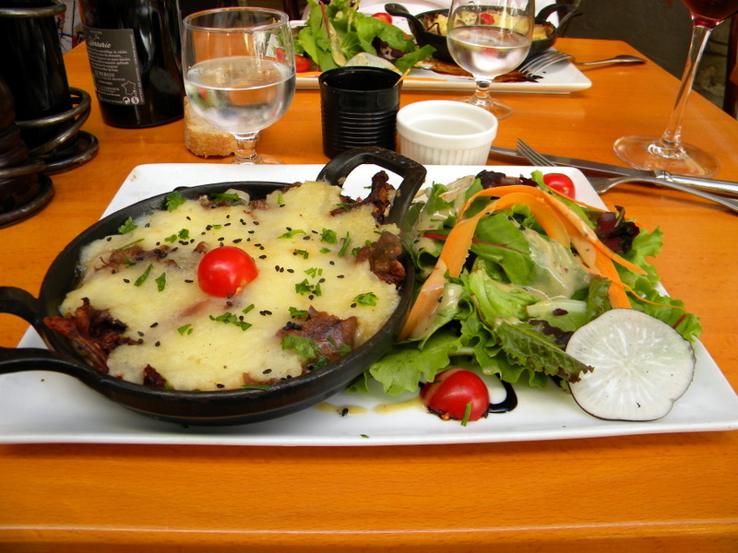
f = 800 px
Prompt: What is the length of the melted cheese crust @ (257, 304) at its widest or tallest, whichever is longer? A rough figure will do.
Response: Around 170 mm

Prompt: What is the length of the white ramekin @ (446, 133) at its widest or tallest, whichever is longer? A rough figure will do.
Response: Around 70 mm

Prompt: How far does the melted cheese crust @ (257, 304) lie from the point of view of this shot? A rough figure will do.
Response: Around 393 mm

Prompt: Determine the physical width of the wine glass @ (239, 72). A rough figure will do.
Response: Around 73 mm

